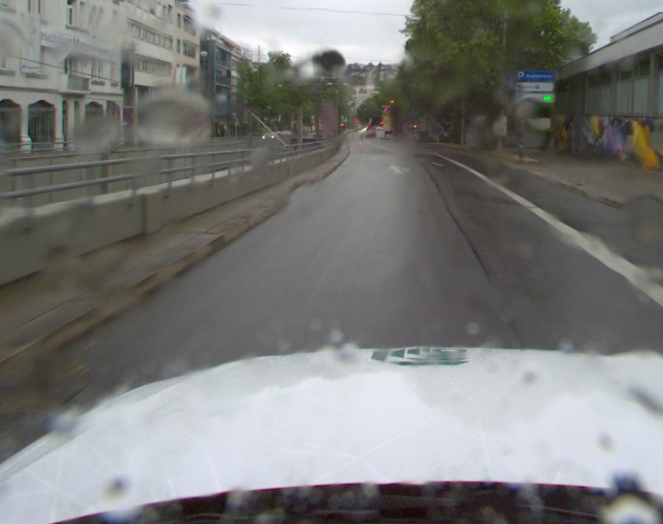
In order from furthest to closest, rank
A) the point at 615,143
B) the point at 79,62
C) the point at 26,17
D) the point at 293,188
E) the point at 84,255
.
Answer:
the point at 79,62 → the point at 26,17 → the point at 615,143 → the point at 293,188 → the point at 84,255

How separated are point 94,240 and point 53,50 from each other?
39.1 m

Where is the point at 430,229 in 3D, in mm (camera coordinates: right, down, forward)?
(1578, -505, 9110)

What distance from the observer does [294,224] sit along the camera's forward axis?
987cm

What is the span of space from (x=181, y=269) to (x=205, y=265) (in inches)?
19.3

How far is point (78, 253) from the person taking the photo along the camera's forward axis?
22.3ft

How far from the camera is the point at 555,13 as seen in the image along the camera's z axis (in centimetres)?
2947

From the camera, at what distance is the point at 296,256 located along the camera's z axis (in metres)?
7.38

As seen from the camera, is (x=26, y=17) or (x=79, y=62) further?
(x=79, y=62)

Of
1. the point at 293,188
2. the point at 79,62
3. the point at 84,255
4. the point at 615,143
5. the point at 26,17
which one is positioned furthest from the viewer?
the point at 79,62

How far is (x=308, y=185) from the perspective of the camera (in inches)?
631

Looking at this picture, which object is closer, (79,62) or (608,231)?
(608,231)

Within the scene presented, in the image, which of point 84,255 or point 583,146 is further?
point 583,146

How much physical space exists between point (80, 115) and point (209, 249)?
42.3 meters

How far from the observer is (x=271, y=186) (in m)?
15.2

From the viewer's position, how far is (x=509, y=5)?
3248cm

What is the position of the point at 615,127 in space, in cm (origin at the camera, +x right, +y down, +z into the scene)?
(1364, -614, 2586)

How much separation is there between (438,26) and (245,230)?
29098 millimetres

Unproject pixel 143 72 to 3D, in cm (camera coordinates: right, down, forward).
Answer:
(-1829, -1844, 5785)

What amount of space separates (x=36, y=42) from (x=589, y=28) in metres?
33.1

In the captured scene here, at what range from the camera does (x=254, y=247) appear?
8049 mm

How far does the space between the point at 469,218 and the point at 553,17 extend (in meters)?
25.4

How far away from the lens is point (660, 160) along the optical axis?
19816 millimetres
